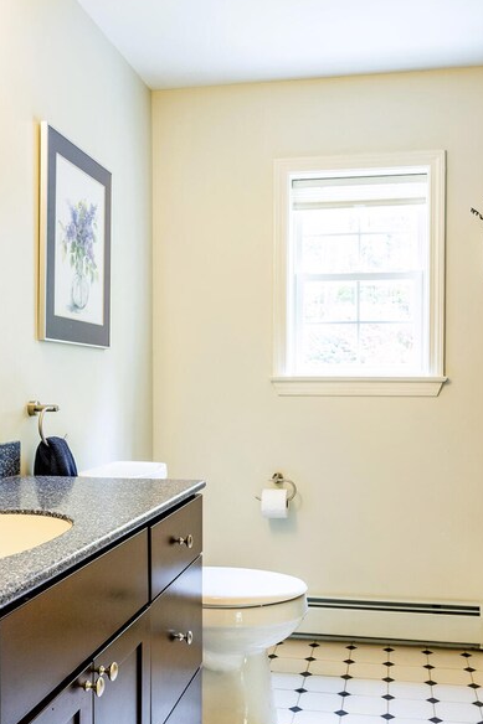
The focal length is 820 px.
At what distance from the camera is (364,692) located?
2.86 m

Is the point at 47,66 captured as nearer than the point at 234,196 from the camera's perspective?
Yes

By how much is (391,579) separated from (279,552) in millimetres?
468

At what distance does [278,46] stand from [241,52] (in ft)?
0.49

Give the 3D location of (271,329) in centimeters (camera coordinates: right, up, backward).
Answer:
(12, 14, -348)

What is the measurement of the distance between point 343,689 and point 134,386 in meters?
1.38

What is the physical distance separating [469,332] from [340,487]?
0.82m

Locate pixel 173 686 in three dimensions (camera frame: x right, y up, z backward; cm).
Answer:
(-15, -73, -184)

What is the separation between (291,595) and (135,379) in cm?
120

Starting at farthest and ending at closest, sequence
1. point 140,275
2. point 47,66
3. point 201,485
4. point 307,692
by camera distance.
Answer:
1. point 140,275
2. point 307,692
3. point 47,66
4. point 201,485

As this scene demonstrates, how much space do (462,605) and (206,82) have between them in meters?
2.39

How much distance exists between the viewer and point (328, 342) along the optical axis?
3.53m

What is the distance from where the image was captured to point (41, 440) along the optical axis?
2.30 metres

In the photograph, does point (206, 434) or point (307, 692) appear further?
point (206, 434)

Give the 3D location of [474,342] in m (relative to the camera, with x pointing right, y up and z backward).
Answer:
(0.93, 0.08, -3.32)

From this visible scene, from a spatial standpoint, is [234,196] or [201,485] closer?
[201,485]

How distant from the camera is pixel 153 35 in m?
2.96

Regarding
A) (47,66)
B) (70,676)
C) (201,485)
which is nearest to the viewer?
(70,676)

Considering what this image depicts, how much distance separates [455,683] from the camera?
2.96 metres

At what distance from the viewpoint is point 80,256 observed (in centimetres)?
264

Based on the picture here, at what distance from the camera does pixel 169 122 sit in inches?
140

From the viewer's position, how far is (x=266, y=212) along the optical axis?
348 cm

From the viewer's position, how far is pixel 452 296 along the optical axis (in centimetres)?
334
